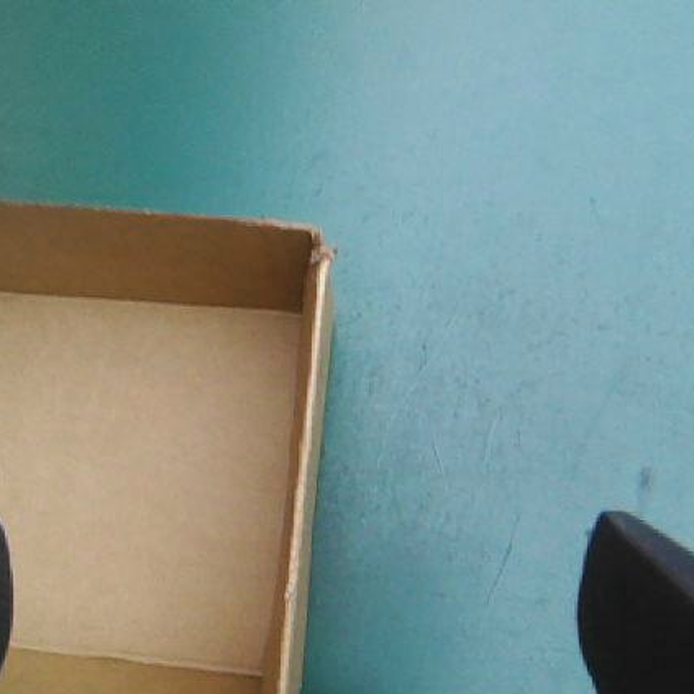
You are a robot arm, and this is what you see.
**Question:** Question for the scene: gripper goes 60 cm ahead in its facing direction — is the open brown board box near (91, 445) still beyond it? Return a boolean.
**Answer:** False

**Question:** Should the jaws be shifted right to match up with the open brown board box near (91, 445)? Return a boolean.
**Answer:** False

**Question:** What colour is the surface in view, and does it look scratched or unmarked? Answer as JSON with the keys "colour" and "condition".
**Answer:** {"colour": "teal blue", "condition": "scratched"}

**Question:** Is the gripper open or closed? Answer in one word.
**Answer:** Open

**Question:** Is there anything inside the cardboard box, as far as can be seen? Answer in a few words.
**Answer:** No, it looks empty

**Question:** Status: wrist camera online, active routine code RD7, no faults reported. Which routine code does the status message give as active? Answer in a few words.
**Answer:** RD7

